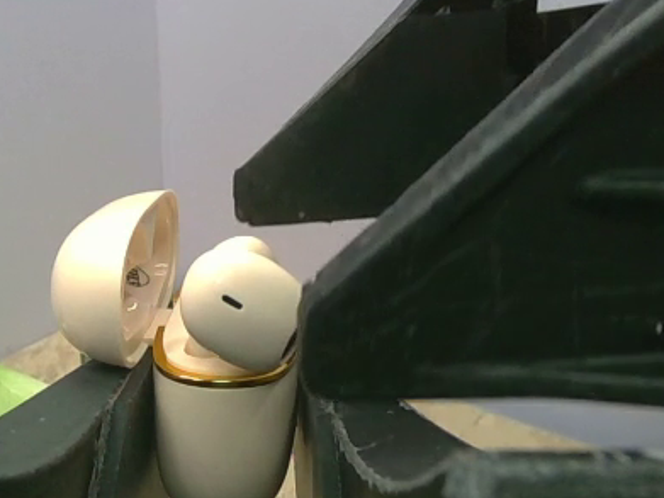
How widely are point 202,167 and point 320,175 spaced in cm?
75.2

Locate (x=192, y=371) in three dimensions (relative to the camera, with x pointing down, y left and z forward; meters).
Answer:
(0.017, 0.020, 0.094)

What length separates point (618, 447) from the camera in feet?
2.348

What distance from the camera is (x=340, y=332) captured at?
0.239 ft

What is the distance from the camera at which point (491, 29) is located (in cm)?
16.0

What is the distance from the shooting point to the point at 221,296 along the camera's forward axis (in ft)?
0.301

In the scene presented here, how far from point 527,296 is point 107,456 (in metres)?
0.051

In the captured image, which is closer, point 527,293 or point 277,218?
point 527,293

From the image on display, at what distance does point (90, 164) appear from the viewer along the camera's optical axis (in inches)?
31.65

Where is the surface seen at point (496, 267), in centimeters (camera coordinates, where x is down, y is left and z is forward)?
(0.2, -1.8, 7.3)

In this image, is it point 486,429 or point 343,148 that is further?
point 486,429

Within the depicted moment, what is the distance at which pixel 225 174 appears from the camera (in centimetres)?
87.1

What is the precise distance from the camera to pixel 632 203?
0.074 meters

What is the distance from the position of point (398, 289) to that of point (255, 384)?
0.103 feet

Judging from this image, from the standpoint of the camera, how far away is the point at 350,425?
0.276 feet

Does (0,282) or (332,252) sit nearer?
(0,282)

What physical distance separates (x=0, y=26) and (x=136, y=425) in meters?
0.694

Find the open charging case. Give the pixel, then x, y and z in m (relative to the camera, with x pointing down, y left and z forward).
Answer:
[225,447], at (0.028, 0.015, 0.094)
